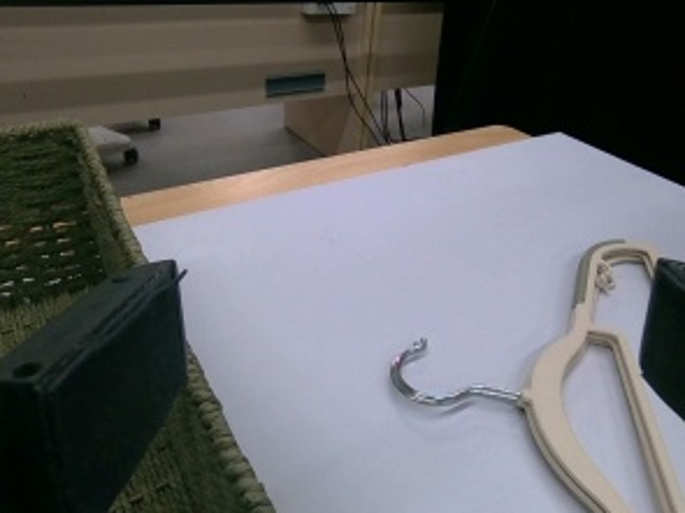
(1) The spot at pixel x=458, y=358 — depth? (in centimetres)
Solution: 32.9 cm
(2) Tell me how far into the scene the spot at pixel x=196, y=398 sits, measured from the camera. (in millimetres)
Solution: 149 mm
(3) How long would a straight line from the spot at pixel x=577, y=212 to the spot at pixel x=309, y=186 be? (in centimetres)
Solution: 28.3 cm
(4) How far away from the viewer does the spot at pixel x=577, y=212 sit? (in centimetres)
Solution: 51.0 cm
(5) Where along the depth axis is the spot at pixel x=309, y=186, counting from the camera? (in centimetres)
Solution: 55.5 cm
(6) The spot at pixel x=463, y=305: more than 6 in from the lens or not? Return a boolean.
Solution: true
